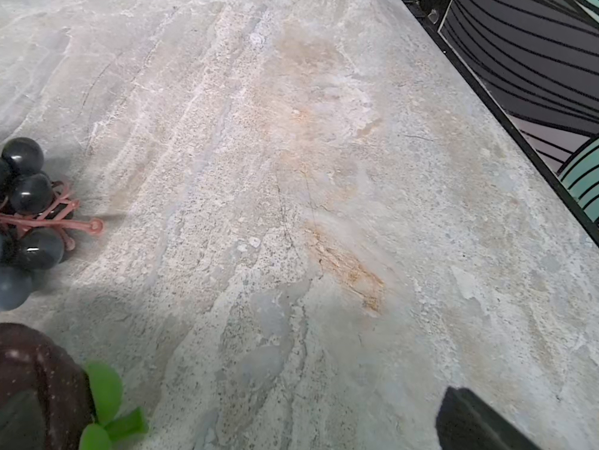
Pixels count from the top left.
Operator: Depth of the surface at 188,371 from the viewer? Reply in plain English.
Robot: 6.9in.
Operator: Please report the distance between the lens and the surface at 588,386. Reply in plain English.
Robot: About 8.2in.
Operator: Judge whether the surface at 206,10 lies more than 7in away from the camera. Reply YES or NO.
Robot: YES
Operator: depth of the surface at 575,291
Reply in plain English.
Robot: Close to 9.3in.
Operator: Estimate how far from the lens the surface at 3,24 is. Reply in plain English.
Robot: The surface at 3,24 sits about 11.1in away.
